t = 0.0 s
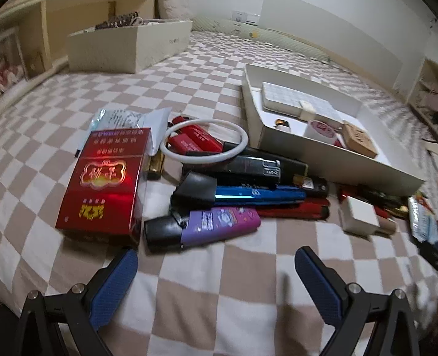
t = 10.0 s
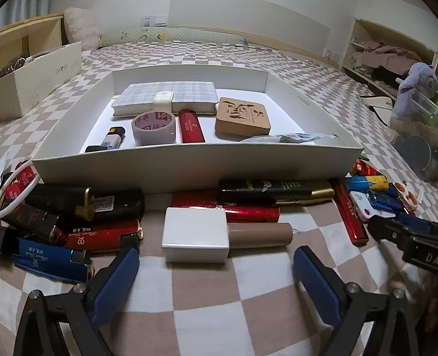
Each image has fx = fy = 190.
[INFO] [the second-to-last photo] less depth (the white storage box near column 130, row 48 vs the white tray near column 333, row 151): The white tray
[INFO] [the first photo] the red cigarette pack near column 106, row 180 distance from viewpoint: 10.7 centimeters
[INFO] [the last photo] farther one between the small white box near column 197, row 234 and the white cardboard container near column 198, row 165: The white cardboard container
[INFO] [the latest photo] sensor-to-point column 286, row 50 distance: 110.8 centimeters
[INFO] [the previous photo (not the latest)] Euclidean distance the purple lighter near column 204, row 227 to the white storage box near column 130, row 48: 40.6 centimeters
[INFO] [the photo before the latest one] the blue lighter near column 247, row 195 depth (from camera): 13.9 centimeters
